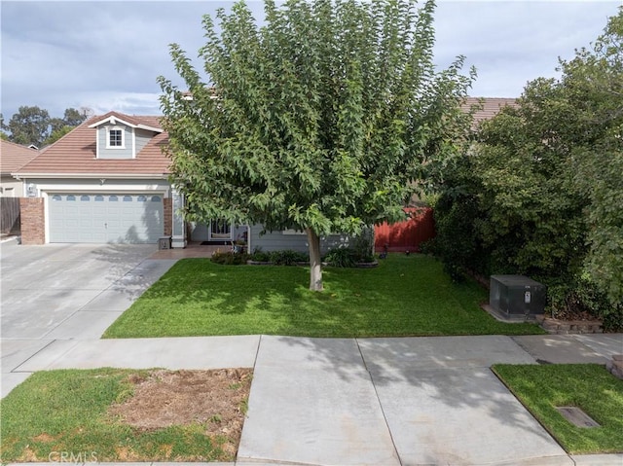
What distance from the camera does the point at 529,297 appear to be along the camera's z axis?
8805 millimetres

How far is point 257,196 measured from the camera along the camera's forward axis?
7570 mm

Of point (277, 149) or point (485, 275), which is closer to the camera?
point (277, 149)

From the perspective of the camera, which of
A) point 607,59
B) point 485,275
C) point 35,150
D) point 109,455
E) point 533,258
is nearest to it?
point 109,455

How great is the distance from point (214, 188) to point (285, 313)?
2.99 metres

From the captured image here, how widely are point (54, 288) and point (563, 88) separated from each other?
12155 millimetres

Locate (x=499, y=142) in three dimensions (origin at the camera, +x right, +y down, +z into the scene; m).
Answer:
(3.82, -1.84, 9.20)

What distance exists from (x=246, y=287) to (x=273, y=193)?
14.1 feet

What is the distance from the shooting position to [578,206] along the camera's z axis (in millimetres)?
7758

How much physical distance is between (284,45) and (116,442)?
664 centimetres

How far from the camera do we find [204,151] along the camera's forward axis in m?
8.34

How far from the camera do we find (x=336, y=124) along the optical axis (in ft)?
26.4

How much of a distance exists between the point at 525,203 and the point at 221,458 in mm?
6409

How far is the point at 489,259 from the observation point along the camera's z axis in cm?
1075

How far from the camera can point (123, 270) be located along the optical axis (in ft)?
43.5

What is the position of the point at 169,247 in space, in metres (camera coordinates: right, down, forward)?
(-5.32, 0.55, 17.05)

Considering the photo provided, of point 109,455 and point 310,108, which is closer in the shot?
point 109,455

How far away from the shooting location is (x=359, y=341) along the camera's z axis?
7.82m

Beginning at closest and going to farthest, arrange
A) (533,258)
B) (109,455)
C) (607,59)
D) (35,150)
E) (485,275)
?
(109,455) → (607,59) → (533,258) → (485,275) → (35,150)

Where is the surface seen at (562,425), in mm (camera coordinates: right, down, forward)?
(2841, 2184, 5145)

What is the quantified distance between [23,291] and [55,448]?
7698 mm

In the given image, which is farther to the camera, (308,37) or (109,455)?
(308,37)

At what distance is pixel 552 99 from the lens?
8.38 metres
